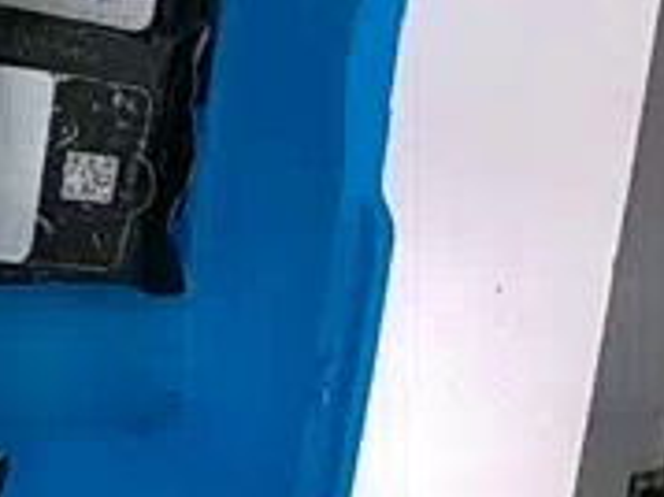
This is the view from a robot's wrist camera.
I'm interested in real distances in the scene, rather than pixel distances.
Q1. how far away is the spot at (613, 61) from the spot at (636, 250)
A1. 1.244m

Q2. Is the spot at (131, 313) nearer to the camera than the spot at (636, 250), or the other way round?
A2. the spot at (131, 313)

Q3. Distance of the spot at (165, 461) from camera < 0.6m? Reply YES or NO.
A3. YES

Q4. What depth does the camera see the spot at (287, 216) at?
A4. 0.237m

Q5. What's the distance to the spot at (613, 61) from the camera position?
A5. 0.353m

Q6. How far does the camera sit from the spot at (231, 72)?
A6. 0.260m

Q7. From this vantage point, how far off is the spot at (46, 480)?
A7. 0.241m

